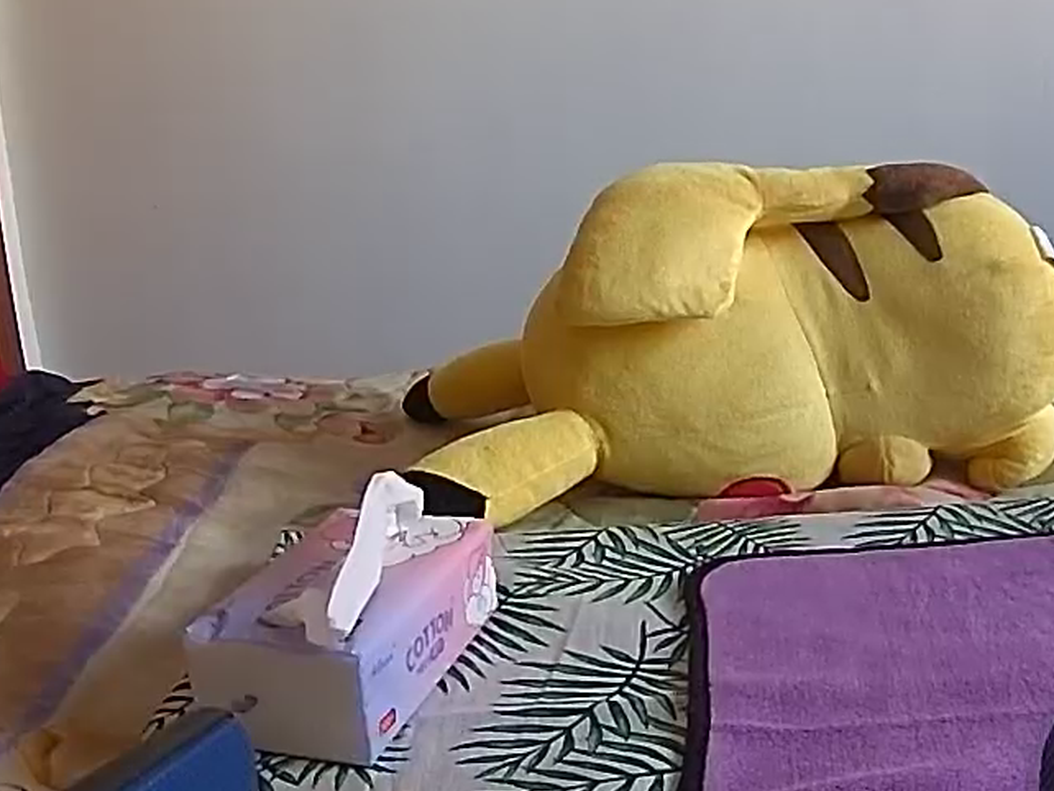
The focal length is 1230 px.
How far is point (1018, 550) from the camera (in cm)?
62.5
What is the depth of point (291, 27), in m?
1.686
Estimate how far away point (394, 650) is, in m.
0.483
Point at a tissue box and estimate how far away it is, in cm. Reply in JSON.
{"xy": [302, 694], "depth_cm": 46.4}
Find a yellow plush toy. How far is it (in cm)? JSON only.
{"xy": [731, 325], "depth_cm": 76.7}
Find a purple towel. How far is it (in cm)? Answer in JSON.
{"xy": [877, 703], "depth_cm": 48.7}
